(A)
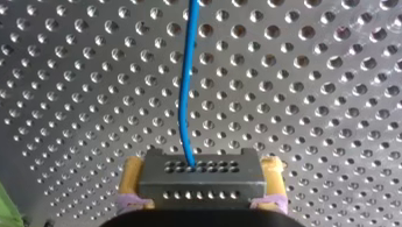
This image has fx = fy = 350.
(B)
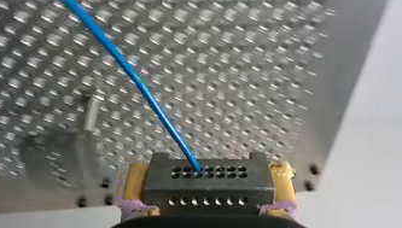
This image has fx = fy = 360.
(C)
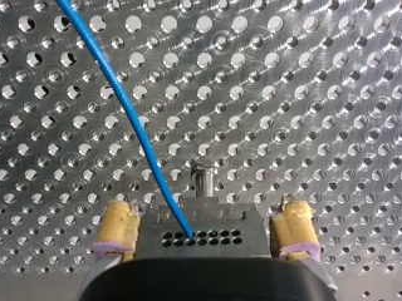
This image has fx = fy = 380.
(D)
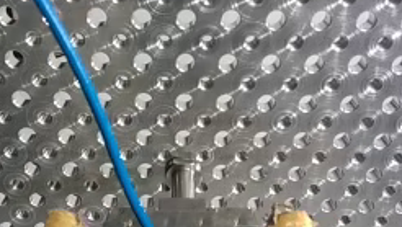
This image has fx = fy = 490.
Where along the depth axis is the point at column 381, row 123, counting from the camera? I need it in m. Roughly 0.249 m.
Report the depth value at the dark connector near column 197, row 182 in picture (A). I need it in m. I'd estimate 0.107 m.
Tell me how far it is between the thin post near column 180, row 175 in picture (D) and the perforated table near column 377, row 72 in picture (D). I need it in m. Just about 0.105 m.
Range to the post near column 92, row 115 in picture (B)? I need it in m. The depth is 0.310 m.
